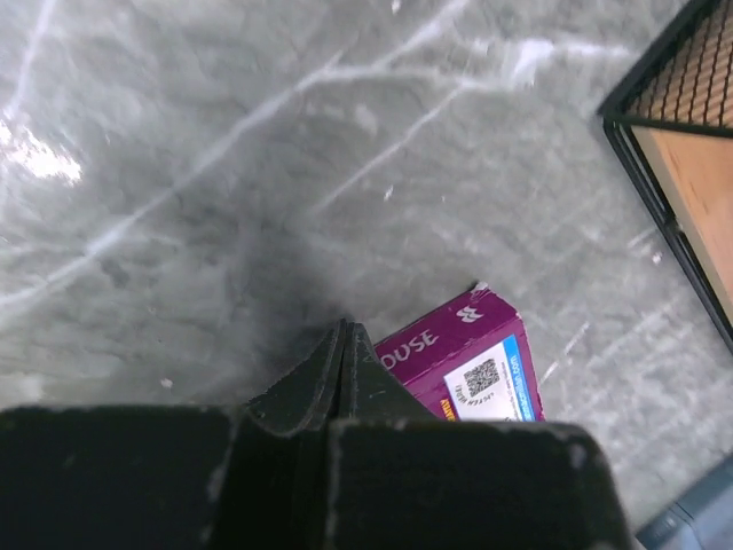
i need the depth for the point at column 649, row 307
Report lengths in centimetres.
~21.7 cm
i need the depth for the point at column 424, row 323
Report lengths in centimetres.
~16.1 cm
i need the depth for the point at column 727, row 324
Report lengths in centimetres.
~24.1 cm
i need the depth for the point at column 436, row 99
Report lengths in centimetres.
~13.1 cm
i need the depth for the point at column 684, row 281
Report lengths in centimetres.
~21.9 cm
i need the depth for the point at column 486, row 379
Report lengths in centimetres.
~15.2 cm
